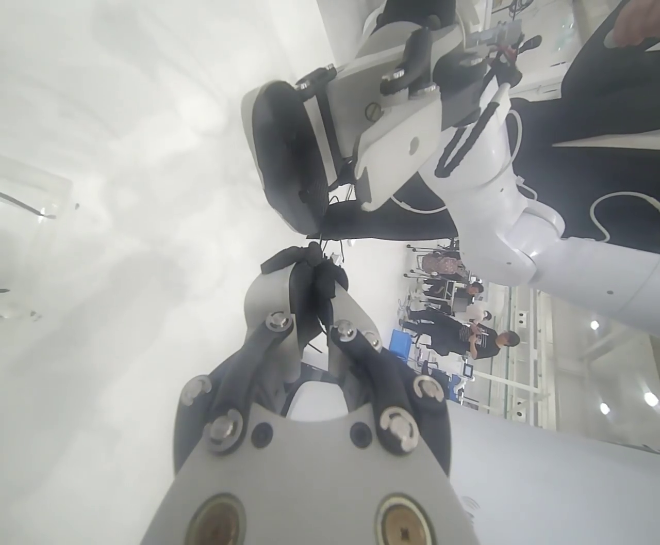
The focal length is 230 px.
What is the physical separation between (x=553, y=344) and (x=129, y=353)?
228.82 inches

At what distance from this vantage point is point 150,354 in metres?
0.217

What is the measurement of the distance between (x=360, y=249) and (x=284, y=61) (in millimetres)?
1946

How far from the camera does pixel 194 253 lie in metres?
0.240

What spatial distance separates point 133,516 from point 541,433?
42.0cm

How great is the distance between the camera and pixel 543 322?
4.031 metres

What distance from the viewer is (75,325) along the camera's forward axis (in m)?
0.173

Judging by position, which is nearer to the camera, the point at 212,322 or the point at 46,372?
the point at 46,372

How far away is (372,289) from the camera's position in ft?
8.343

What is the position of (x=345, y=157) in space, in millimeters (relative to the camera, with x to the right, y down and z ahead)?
(18, -71, 143)

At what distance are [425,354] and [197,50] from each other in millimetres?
4672

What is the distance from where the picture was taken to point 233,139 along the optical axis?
26.4cm

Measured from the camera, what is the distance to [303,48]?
1.120 ft

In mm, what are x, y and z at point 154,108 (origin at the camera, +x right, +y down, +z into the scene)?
(-141, -140, 199)

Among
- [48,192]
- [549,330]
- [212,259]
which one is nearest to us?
[48,192]

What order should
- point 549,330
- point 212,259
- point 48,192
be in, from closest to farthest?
point 48,192 < point 212,259 < point 549,330

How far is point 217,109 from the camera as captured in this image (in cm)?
24.5

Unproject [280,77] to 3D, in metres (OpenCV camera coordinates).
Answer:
(-0.050, -0.261, 0.310)

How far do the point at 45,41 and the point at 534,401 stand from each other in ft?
19.513

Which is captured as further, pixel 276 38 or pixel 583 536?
pixel 276 38

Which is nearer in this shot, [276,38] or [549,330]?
[276,38]

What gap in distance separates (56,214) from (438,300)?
4323 mm

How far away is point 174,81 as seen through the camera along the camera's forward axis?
20.9 cm
